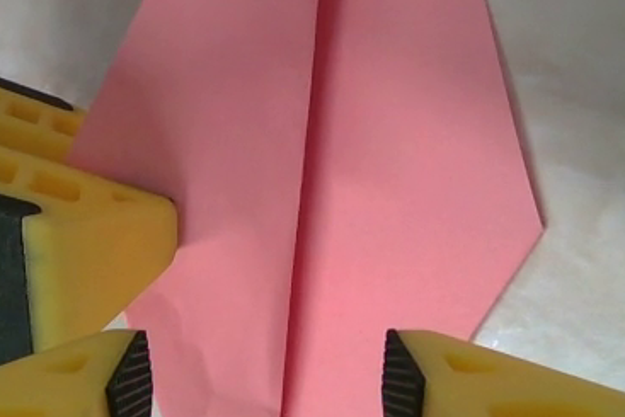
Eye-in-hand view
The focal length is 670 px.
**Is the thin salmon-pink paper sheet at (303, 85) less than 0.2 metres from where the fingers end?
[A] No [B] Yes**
B

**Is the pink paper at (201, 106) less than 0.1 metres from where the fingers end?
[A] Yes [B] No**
A

